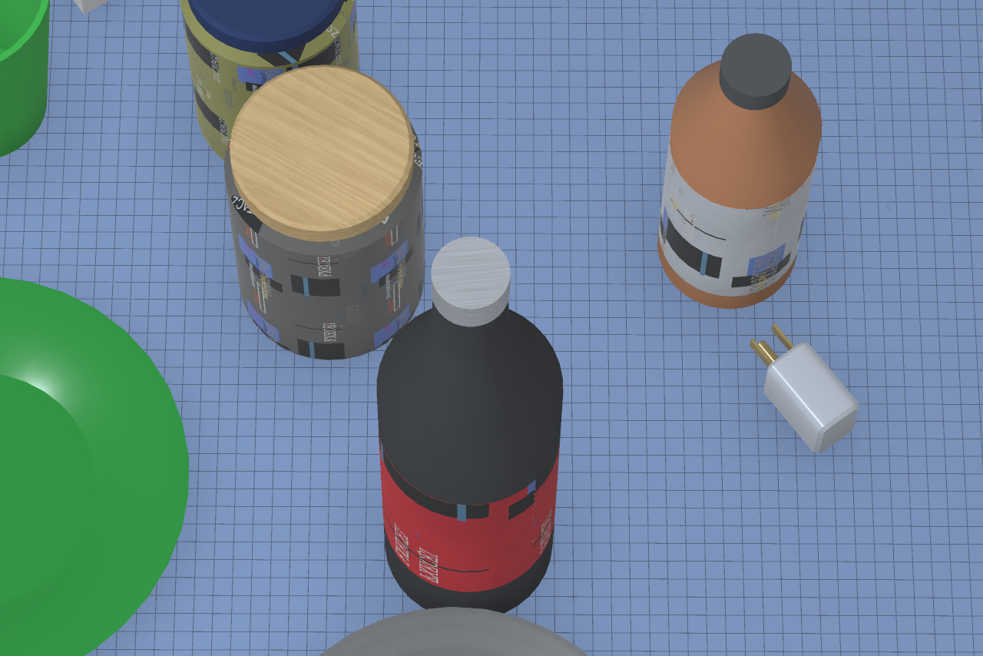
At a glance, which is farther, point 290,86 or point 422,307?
point 422,307

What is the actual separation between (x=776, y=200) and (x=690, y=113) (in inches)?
2.19

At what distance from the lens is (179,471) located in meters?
1.687

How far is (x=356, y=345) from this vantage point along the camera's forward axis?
170.8 centimetres

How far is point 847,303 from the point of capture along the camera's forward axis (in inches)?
68.45

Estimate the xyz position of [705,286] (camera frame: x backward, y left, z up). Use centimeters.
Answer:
(-171.8, -9.8, 1.9)

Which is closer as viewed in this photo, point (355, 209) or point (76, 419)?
point (355, 209)

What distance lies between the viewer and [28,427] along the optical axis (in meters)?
1.707

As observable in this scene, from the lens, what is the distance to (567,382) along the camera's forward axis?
1722 millimetres

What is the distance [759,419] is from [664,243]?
9.2 centimetres

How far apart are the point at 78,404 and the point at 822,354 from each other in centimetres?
34.3

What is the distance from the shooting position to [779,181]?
1618 millimetres

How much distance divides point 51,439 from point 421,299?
0.183 m

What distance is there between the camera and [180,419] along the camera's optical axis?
1.697 metres

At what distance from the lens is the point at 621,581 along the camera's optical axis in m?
1.685

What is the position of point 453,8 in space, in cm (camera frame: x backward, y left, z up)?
(-179.7, 1.8, 15.4)
